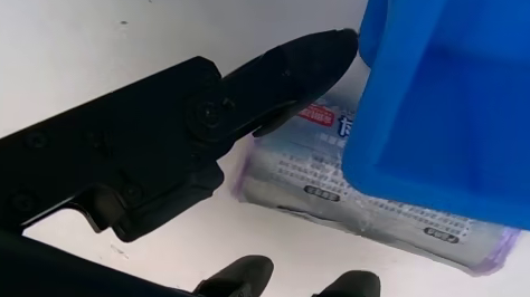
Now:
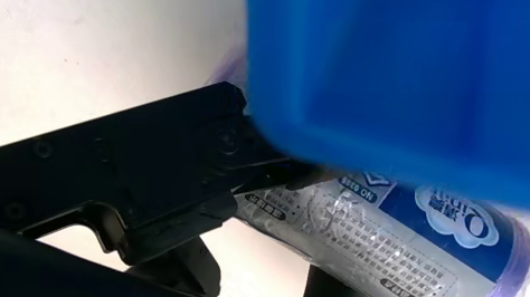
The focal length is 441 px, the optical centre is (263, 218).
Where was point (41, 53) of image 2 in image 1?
[72, 87]
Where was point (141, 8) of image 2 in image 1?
[186, 53]
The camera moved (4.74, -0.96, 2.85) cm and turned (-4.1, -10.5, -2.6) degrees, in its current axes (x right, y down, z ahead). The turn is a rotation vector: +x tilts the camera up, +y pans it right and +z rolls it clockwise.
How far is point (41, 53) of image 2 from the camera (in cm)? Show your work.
In image 1: (72, 87)
Lens distortion: small
Without the rotation = (72, 87) rotated by (4.1, 10.5, 2.6) degrees = (165, 54)
Parallax in x = 165 - 41 = 124 px
Pixels from centre = 165 - 263 = -98 px
Depth = (focal length · move right - pixels from centre · move ahead) / parallax = (441 · 4.74 - (-98) · 2.85) / 124 = (2090.34 - (-279.3)) / 124 = 2369.64 / 124 = 19.1 cm
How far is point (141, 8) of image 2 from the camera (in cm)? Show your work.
In image 1: (186, 53)
Lens distortion: small
Without the rotation = (186, 53) rotated by (4.1, 10.5, 2.6) degrees = (275, 17)
Parallax in x = 275 - 141 = 134 px
Pixels from centre = 275 - 263 = 12 px
Depth = (focal length · move right - pixels from centre · move ahead) / parallax = (441 · 4.74 - 12 · 2.85) / 134 = (2090.34 - 34.2) / 134 = 2056.14 / 134 = 15.3 cm
